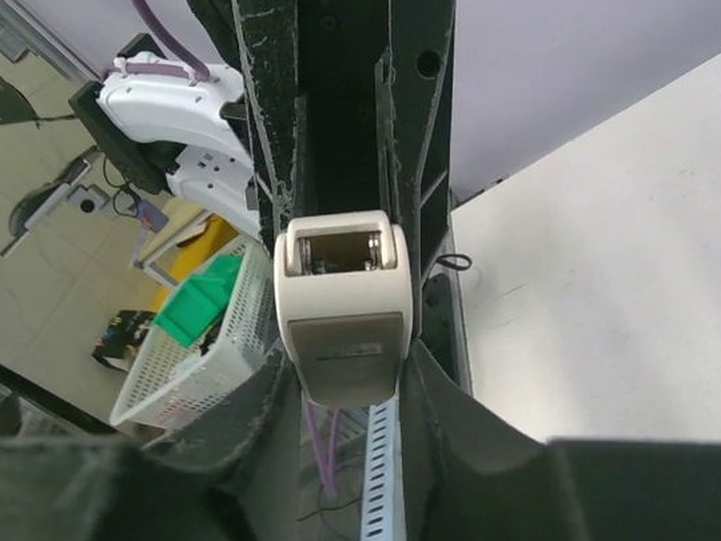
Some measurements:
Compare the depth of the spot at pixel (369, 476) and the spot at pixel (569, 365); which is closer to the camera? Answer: spot at pixel (569, 365)
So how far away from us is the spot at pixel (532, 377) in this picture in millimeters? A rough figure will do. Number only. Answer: 462
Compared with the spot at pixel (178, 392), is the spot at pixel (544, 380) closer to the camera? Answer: yep
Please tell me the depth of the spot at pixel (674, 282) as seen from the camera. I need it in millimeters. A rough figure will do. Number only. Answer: 430
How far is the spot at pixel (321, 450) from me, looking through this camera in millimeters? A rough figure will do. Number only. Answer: 492
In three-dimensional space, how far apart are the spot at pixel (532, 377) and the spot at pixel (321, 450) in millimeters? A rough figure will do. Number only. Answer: 208
